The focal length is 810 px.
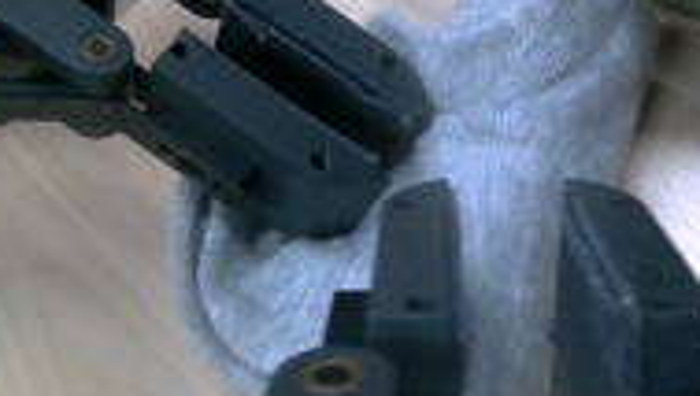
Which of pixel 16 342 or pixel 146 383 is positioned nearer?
pixel 146 383

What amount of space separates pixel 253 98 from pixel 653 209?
0.07 m

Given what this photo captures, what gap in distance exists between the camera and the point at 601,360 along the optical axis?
0.07 meters

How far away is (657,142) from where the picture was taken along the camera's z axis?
5.49 inches

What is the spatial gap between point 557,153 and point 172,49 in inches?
2.39

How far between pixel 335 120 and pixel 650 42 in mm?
60

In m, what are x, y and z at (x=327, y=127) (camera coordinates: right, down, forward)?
(-0.003, -0.011, 0.131)

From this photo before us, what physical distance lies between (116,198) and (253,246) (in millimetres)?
75

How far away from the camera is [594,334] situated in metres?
0.08

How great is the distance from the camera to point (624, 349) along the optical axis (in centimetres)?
6.9

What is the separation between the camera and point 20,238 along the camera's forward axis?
0.670 ft

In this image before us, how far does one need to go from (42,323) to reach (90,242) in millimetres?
21

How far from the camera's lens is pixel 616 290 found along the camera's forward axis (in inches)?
2.89

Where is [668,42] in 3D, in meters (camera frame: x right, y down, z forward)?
(0.061, -0.030, 0.148)

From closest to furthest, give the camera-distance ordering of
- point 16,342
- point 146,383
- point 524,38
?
point 524,38 → point 146,383 → point 16,342

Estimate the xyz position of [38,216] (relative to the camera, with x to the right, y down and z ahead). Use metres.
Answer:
(-0.075, 0.005, 0.205)

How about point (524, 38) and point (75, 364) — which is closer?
point (524, 38)

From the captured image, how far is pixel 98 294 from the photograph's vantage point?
0.18m

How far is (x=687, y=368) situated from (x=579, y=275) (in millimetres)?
16

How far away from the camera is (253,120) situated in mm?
127

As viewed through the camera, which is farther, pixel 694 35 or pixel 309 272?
pixel 694 35

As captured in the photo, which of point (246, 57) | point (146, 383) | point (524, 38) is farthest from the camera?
point (146, 383)

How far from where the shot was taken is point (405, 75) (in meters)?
0.13
